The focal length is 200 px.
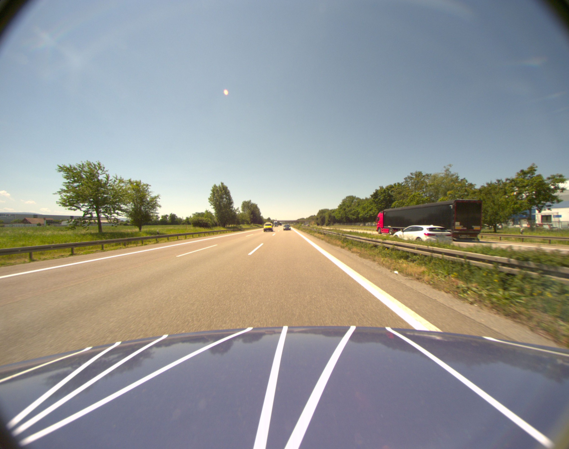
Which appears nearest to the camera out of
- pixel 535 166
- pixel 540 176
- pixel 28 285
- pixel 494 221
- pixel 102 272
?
pixel 28 285

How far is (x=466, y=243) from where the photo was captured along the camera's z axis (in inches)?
374

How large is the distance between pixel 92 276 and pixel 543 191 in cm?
5156

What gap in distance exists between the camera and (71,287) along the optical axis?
5.77 m

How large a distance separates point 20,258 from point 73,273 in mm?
7849

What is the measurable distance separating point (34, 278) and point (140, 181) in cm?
2414

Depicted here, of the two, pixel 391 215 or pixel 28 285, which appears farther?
pixel 391 215

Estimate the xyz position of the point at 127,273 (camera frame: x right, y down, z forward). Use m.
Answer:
(-5.83, 1.73, 7.36)

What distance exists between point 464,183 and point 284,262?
57094 millimetres

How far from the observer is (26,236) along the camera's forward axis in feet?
49.8

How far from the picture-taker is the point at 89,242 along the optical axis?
15.9m

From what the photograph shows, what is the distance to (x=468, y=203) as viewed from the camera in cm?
1726

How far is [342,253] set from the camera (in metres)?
11.0

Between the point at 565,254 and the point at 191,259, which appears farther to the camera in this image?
the point at 565,254

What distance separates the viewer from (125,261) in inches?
403

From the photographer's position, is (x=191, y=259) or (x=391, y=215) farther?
(x=391, y=215)

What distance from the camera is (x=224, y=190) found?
5621cm

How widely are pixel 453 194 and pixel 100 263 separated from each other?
60141 mm

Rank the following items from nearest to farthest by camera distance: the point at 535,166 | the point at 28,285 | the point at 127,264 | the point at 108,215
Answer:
1. the point at 28,285
2. the point at 127,264
3. the point at 108,215
4. the point at 535,166

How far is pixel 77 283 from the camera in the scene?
6.21 m

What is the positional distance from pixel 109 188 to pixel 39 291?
64.2 feet

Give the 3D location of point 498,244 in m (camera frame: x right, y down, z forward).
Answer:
(9.62, 0.79, 9.03)

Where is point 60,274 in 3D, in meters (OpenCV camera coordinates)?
(-8.58, 1.81, 7.63)
